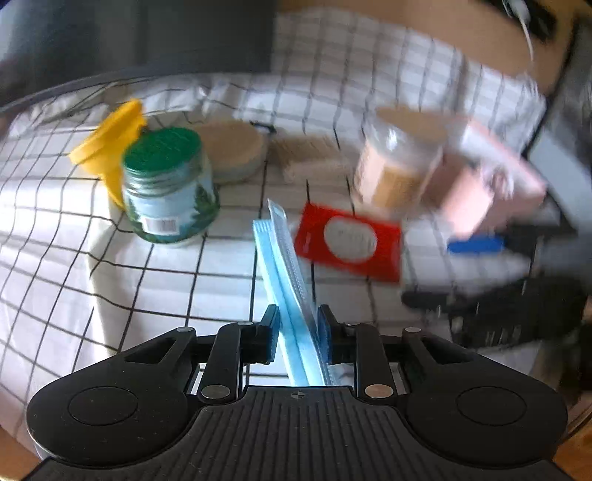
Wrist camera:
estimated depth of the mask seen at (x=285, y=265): 16.6cm
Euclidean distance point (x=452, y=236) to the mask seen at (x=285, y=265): 22.3cm
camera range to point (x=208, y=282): 21.1cm
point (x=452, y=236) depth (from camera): 28.6cm
